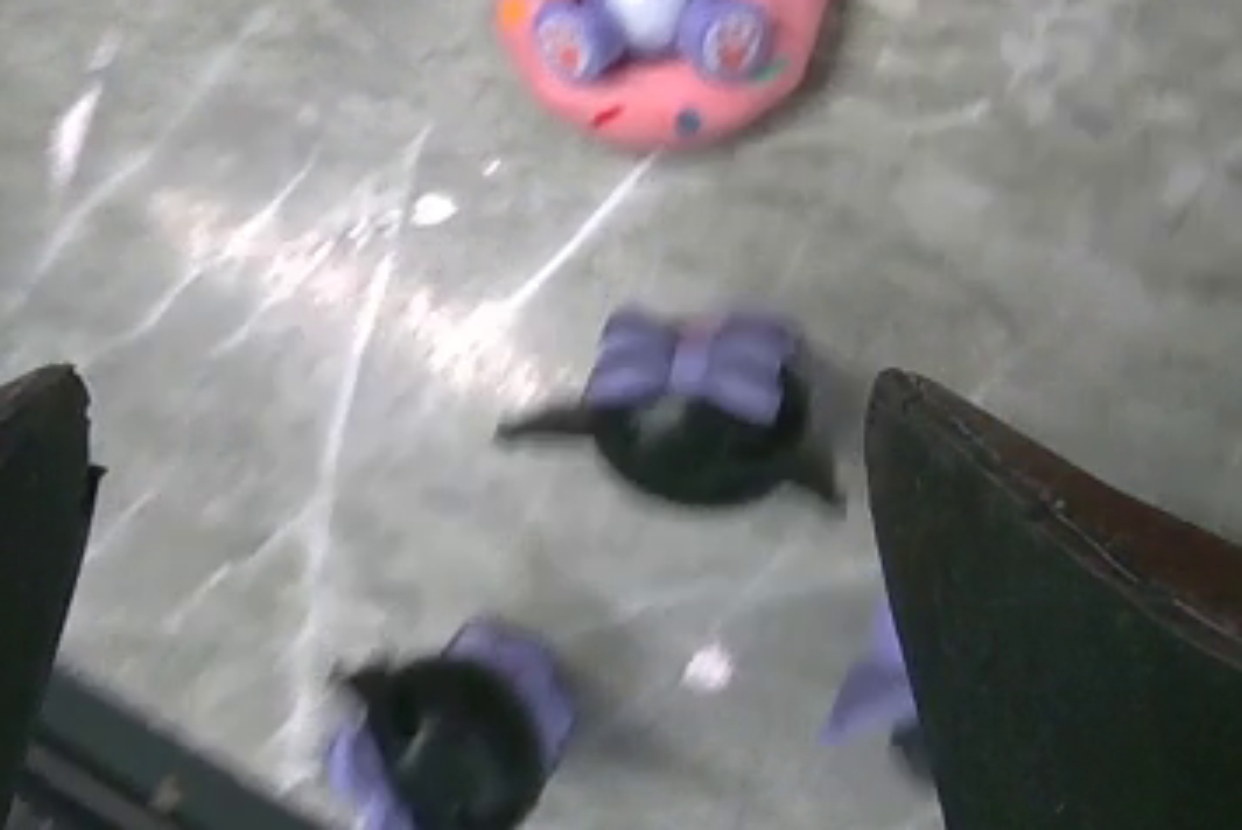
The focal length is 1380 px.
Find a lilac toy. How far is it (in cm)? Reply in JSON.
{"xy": [446, 751], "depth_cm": 24.2}
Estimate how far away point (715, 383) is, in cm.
21.1
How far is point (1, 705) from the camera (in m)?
0.123
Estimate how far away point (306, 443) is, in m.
0.295
